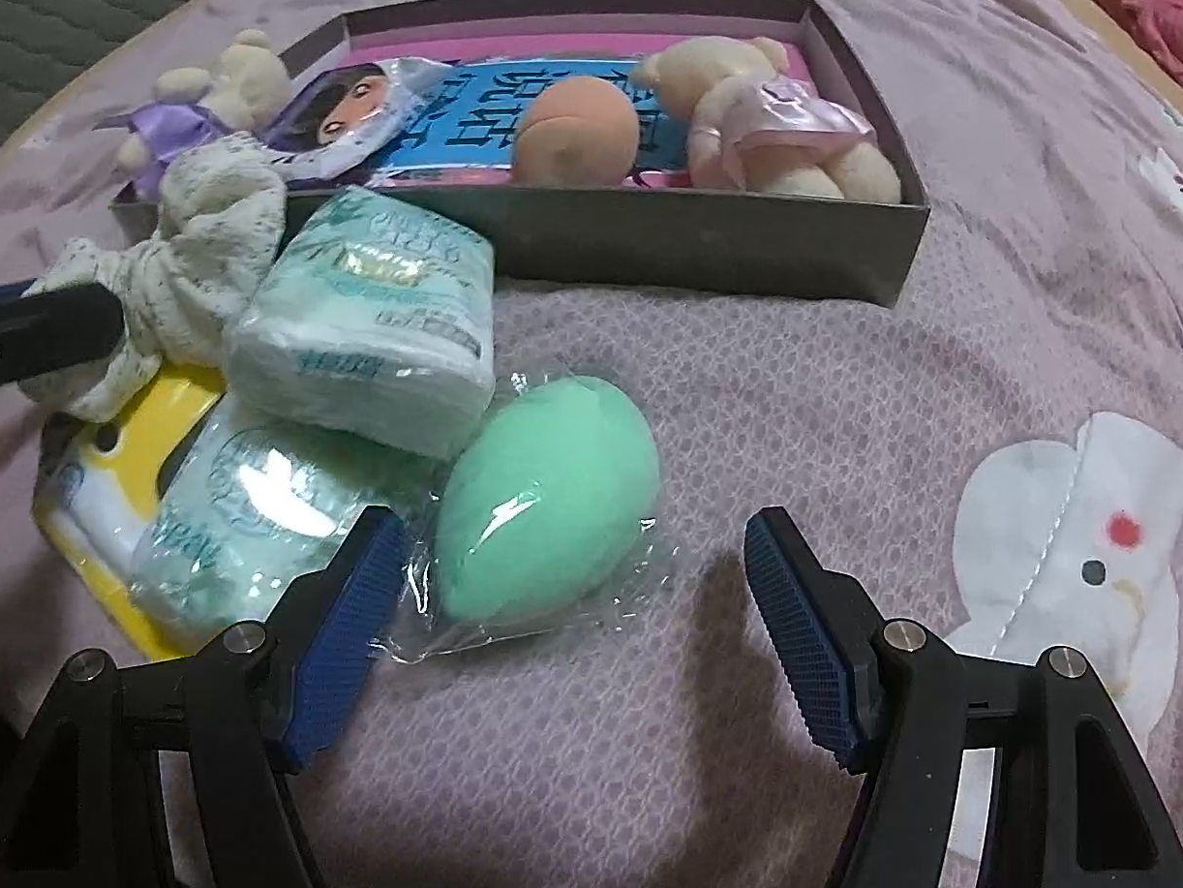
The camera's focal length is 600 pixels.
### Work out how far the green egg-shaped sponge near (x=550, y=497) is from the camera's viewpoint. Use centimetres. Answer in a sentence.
The green egg-shaped sponge near (x=550, y=497) appears at a camera distance of 10.5 cm.

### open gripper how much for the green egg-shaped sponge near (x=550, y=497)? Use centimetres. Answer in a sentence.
The width of the green egg-shaped sponge near (x=550, y=497) is 3.7 cm.

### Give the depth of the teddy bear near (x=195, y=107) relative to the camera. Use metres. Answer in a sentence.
The teddy bear near (x=195, y=107) lies at roughly 0.199 m from the camera.

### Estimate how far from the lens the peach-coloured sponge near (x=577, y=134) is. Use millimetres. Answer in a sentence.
Relative to the camera, the peach-coloured sponge near (x=577, y=134) sits at a depth of 166 mm.

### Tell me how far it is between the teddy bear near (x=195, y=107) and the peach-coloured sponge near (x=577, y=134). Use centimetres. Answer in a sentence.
The real-world distance between the teddy bear near (x=195, y=107) and the peach-coloured sponge near (x=577, y=134) is approximately 17.1 cm.

